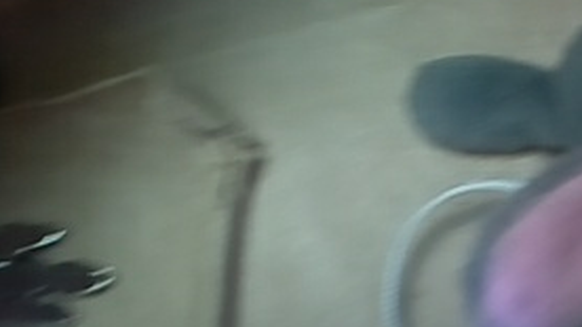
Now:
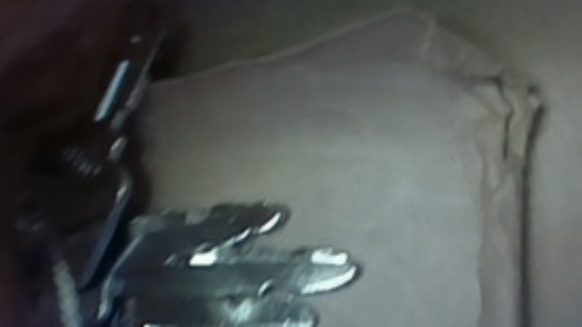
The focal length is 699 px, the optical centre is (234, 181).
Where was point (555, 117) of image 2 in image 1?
[271, 168]
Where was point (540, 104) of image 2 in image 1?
[259, 157]
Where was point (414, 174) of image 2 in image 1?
[160, 206]
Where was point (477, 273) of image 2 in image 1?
[196, 290]
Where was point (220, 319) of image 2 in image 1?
[2, 317]
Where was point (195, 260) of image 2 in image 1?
out of view
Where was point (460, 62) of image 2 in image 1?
[204, 118]
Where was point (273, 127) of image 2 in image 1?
[61, 159]
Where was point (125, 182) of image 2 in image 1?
out of view
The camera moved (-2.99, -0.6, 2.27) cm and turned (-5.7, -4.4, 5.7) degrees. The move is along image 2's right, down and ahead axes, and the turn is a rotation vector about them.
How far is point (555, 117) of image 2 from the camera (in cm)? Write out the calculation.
In image 1: (271, 168)
Lens distortion: small
With the camera's turn undone = (271, 168) rotated by (5.7, 4.4, -5.7) degrees = (321, 91)
Parallax in x = 321 - 555 = -234 px
Pixels from centre = 321 - 234 = 87 px
Depth = (focal length · move right - pixels from centre · move ahead) / parallax = (699 · (-2.99) - 87 · 2.27) / (-234) = (-2090.01 - 197.49) / (-234) = -2287.5 / (-234) = 9.8 cm
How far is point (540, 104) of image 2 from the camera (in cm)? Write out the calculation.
In image 1: (259, 157)
Lens distortion: small
With the camera's turn undone = (259, 157) rotated by (5.7, 4.4, -5.7) degrees = (307, 82)
Parallax in x = 307 - 540 = -233 px
Pixels from centre = 307 - 234 = 73 px
Depth = (focal length · move right - pixels from centre · move ahead) / parallax = (699 · (-2.99) - 73 · 2.27) / (-233) = (-2090.01 - 165.71) / (-233) = -2255.72 / (-233) = 9.7 cm
